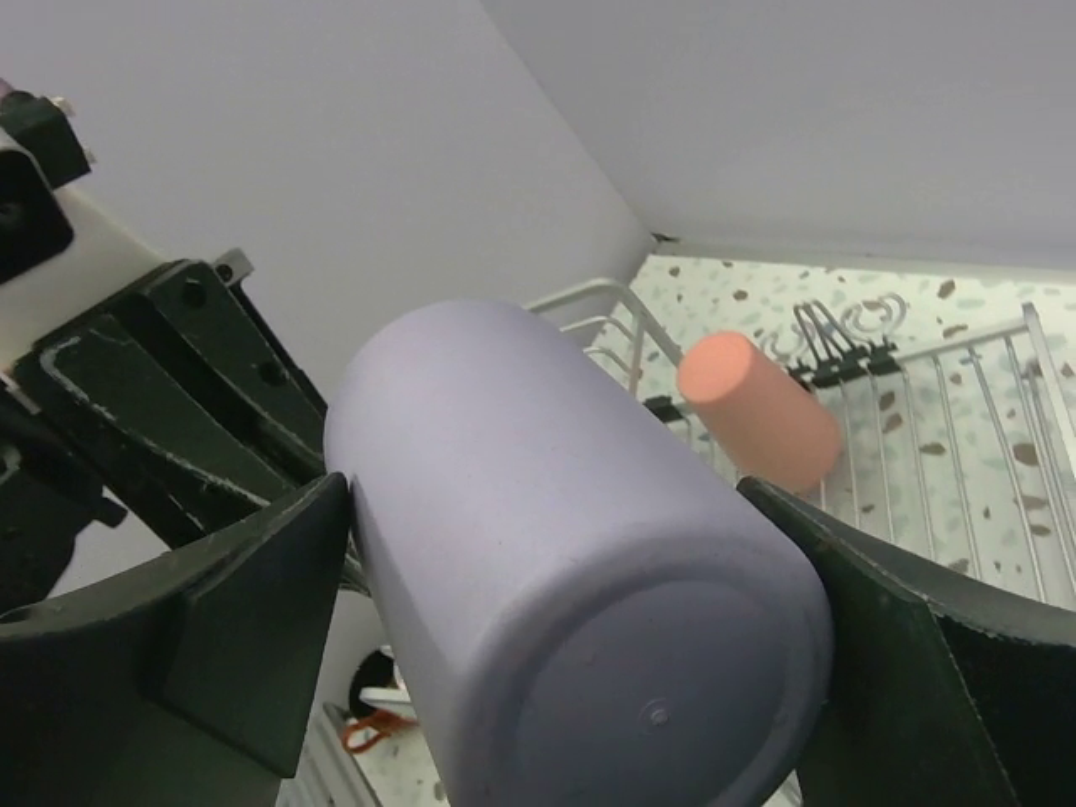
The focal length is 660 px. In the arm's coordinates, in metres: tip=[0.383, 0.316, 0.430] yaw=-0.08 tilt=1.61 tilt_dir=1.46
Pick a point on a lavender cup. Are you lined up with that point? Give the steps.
Lavender cup: at (572, 555)
Where the gripper would land if it went straight down: (545, 493)
Offset right in the image ≈ 0.031 m
Offset up in the image ≈ -0.043 m
Image right, in the arm's axes = (cos(yaw), sin(yaw)) = (cos(-0.08), sin(-0.08)) = (0.997, -0.080)
Image up, in the arm's axes = (-sin(yaw), cos(yaw)) = (0.080, 0.997)
Move = offset right × image right + offset up × image up = 0.031 × (0.997, -0.080) + (-0.043) × (0.080, 0.997) = (0.027, -0.045) m
Target = tip + move = (0.383, 0.316) + (0.027, -0.045) = (0.410, 0.271) m
Distance to move = √(0.027² + (-0.045)²) = 0.052 m
Lined up (within 0.02 m)? 0.052 ≥ 0.02, so no
